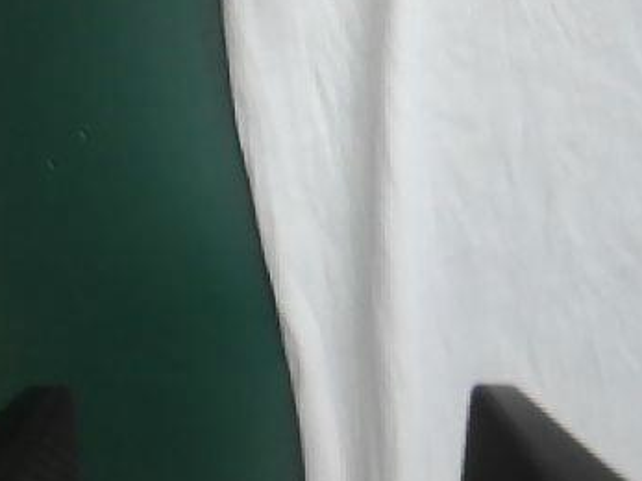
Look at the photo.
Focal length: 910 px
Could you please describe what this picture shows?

A close-up view shows a piece of white fabric with a raised fold lying on a dark green surface, with blurry dark gripper tips at the lower corners.

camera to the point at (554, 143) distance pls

28.9 cm

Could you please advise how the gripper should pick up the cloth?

Gently pinch the raised fold and lift it slowly.

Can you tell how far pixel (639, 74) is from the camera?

29.3 cm

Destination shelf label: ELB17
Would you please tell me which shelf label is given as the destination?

ELB17

